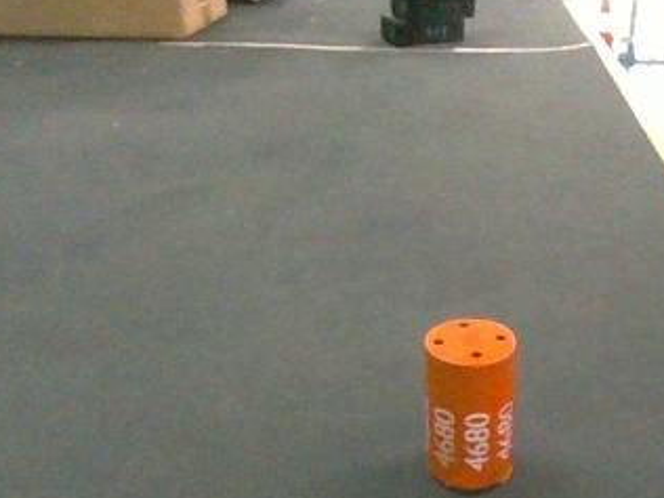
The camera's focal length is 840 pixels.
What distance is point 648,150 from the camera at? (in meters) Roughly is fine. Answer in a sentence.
In camera coordinates, point 648,150 has a depth of 0.95 meters.

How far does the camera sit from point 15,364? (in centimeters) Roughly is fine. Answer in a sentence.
The z-distance from the camera to point 15,364 is 57 centimeters.

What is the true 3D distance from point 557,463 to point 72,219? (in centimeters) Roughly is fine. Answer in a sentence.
A string stretched from point 557,463 to point 72,219 would measure 54 centimeters.

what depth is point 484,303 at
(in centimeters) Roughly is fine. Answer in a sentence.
The camera sees point 484,303 at a depth of 62 centimeters.

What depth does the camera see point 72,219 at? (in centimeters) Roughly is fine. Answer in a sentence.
Relative to the camera, point 72,219 sits at a depth of 82 centimeters.

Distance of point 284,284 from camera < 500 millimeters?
no

